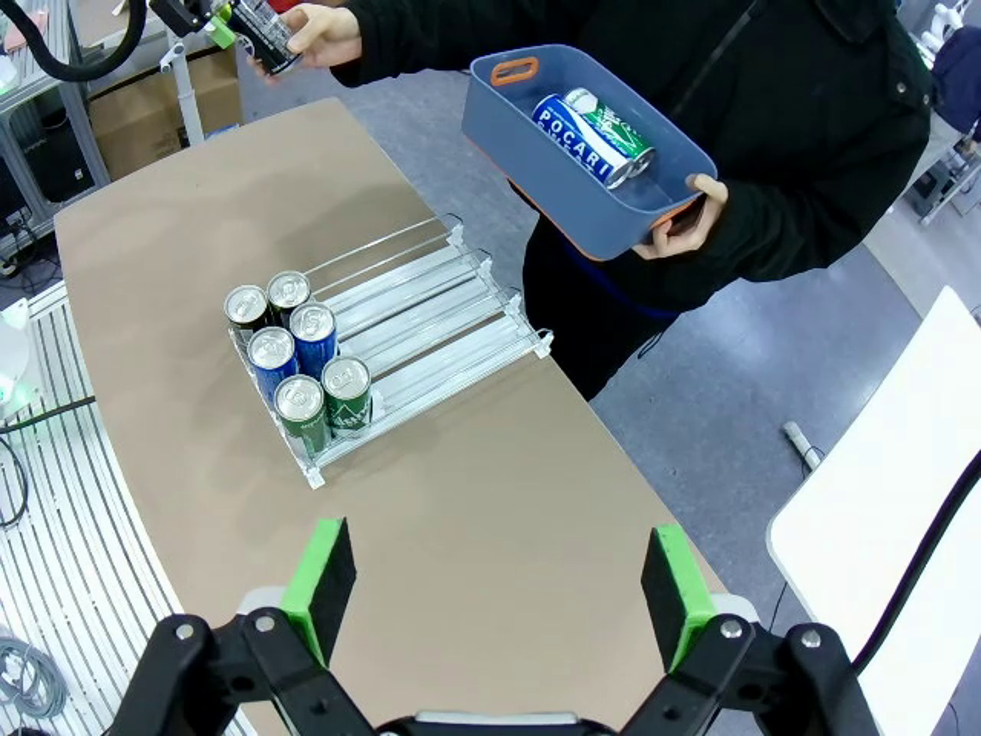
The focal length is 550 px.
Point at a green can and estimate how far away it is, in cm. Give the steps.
Location: (345, 376)
Opposite edges: (325, 396), (370, 396)
Span in the image = 370 − 325 = 45 px
Actual span ≈ 4.7 cm
Depth = focal length × actual span ÷ span in the image = 550 × 4.7 ÷ 45 = 57.4 cm
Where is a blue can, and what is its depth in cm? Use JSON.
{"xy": [273, 361], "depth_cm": 55.5}
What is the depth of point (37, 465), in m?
0.68
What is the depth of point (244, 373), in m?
0.69
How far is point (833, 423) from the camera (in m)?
2.01
